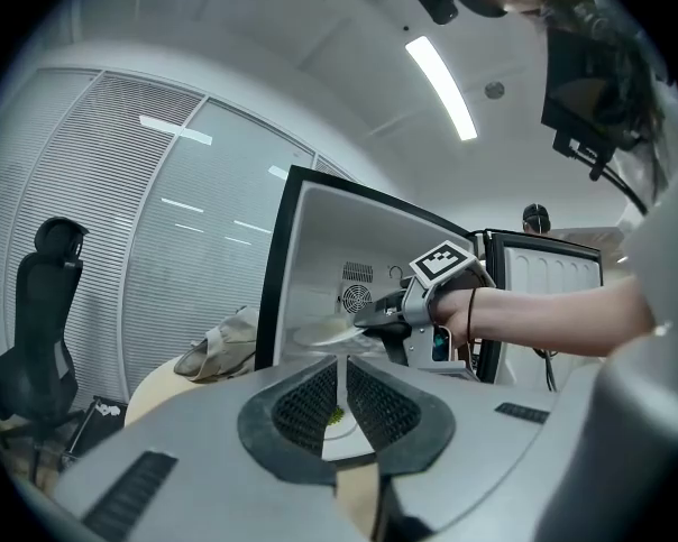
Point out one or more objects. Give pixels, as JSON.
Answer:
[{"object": "plate", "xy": [323, 332]}]

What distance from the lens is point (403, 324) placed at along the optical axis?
21.3 cm

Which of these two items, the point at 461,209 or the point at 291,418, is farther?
the point at 461,209

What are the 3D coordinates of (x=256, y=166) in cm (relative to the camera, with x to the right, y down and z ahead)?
(-66.1, -83.9, 115.3)

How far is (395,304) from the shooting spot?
0.739 feet

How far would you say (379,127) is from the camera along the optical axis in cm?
210.2

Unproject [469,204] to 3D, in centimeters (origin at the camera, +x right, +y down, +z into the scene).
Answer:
(214.6, -108.8, 227.4)

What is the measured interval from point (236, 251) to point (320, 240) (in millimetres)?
944

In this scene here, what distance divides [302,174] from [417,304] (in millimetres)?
226

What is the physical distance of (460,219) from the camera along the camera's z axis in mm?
2384

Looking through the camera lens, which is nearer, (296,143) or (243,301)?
(243,301)

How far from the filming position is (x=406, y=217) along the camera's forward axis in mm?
269

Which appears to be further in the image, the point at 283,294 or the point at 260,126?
the point at 260,126

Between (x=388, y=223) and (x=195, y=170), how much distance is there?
4.486 feet

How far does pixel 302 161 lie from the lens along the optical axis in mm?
1433

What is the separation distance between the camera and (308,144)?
142.1 cm

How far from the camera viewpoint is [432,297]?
0.172m

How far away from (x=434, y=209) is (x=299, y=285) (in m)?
3.183
